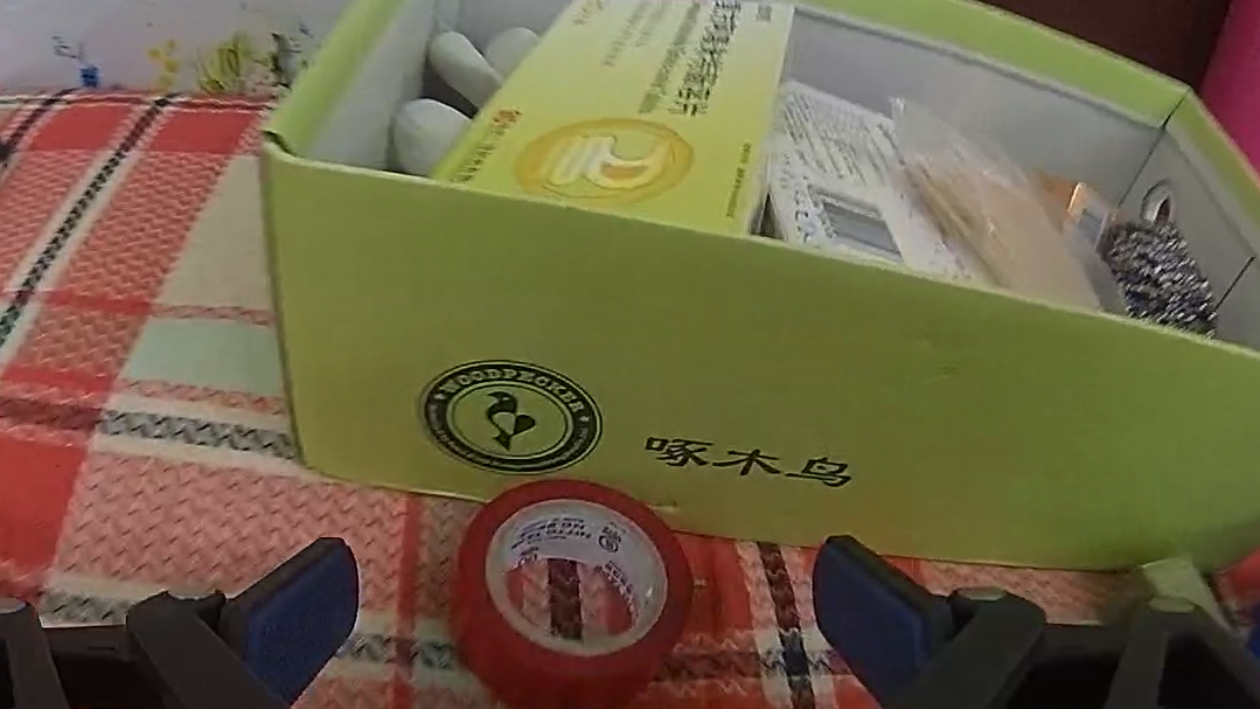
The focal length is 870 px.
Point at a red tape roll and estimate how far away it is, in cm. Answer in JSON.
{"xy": [605, 529], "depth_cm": 17.8}
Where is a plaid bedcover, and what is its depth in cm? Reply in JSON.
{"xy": [79, 445], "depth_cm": 18.0}
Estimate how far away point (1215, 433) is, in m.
0.160
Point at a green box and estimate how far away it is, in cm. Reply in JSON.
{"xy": [468, 340], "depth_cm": 15.5}
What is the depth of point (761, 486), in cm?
18.2
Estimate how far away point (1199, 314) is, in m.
0.217
